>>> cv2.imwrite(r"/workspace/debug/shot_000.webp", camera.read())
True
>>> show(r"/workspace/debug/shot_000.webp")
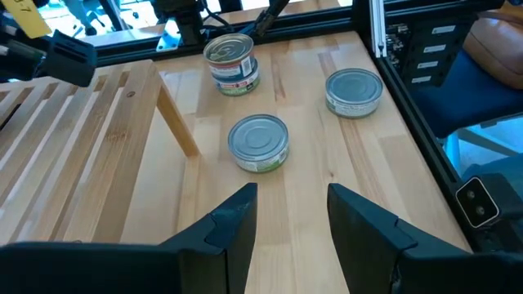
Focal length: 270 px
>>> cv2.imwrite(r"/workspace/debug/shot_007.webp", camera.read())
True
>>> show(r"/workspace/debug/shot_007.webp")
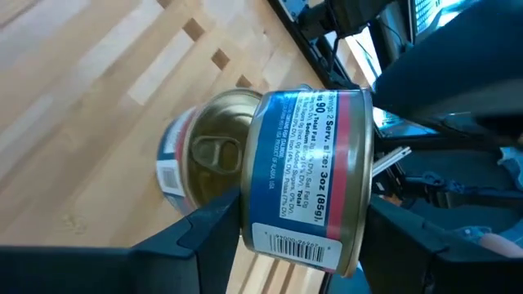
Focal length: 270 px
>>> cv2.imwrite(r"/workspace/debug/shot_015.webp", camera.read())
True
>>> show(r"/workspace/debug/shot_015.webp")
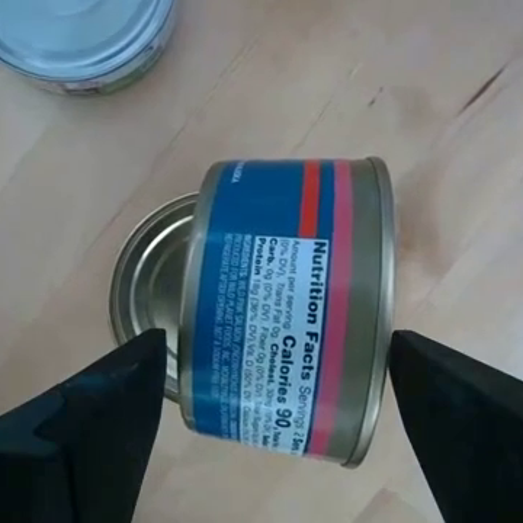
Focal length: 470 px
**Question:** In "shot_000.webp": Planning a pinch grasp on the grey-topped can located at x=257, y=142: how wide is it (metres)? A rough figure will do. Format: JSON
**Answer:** {"result_m": 0.09}

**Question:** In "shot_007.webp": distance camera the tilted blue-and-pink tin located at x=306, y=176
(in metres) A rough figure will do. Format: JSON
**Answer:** {"result_m": 0.08}

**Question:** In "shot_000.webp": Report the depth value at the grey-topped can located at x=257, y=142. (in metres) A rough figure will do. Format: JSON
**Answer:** {"result_m": 0.37}

